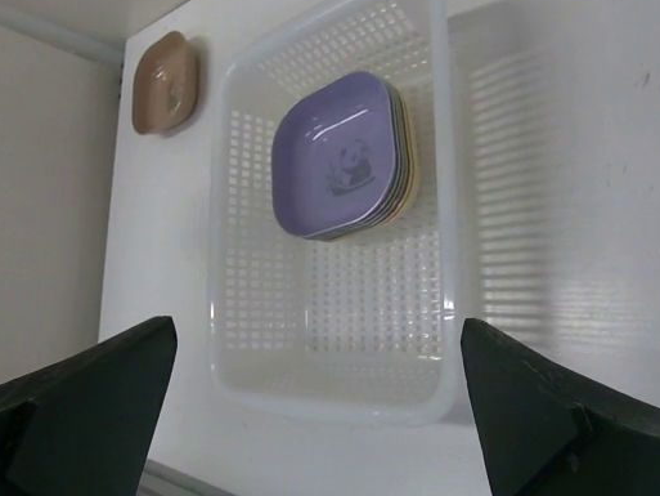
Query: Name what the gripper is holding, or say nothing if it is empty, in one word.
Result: Nothing
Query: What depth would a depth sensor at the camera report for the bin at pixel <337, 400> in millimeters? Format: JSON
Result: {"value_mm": 392}
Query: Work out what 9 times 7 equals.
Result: It equals 63.
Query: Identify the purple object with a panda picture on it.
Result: It is a square plate with rounded corners.
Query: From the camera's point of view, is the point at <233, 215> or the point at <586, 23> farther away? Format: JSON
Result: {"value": "point at <233, 215>"}
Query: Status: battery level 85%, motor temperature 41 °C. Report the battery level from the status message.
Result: The battery level is 85%.
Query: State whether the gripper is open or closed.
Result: It is open.
